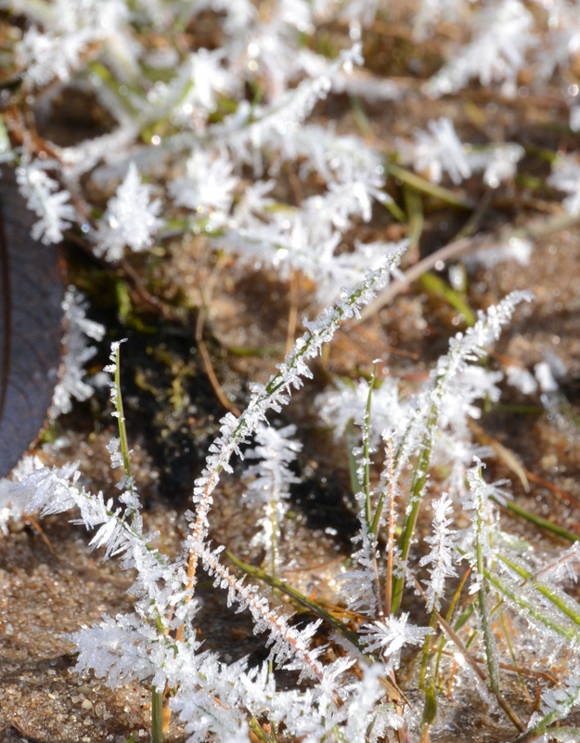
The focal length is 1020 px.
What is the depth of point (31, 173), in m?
0.129
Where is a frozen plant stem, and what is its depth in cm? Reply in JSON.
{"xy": [275, 401], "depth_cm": 9.7}
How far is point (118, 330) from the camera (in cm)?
13.3
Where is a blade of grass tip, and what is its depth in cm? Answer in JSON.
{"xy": [483, 588], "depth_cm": 10.1}
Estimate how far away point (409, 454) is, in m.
0.106
